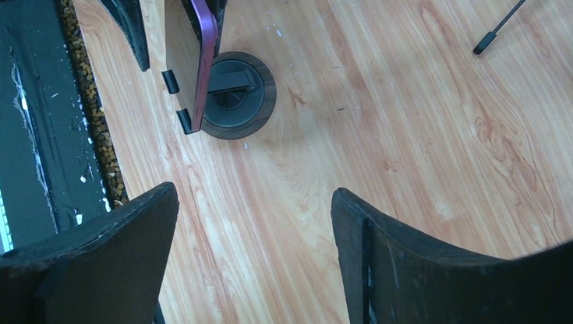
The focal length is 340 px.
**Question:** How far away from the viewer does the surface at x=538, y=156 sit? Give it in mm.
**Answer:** The surface at x=538, y=156 sits about 324 mm away.

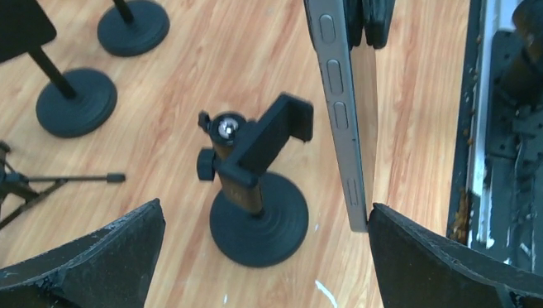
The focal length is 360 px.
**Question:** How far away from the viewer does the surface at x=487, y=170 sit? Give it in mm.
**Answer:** The surface at x=487, y=170 sits about 417 mm away.

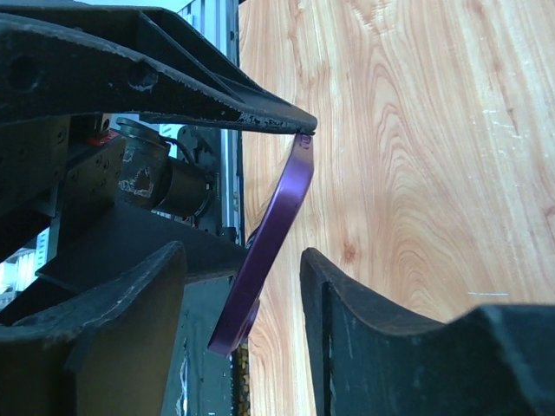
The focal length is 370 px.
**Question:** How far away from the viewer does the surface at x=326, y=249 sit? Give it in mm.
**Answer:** The surface at x=326, y=249 sits about 335 mm away.

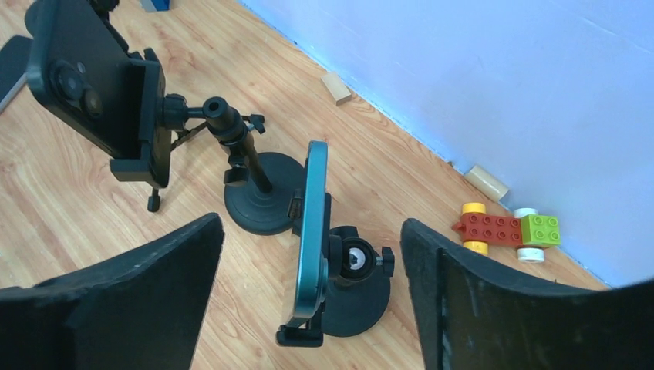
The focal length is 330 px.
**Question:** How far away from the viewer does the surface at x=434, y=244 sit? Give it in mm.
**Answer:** The surface at x=434, y=244 sits about 106 mm away.

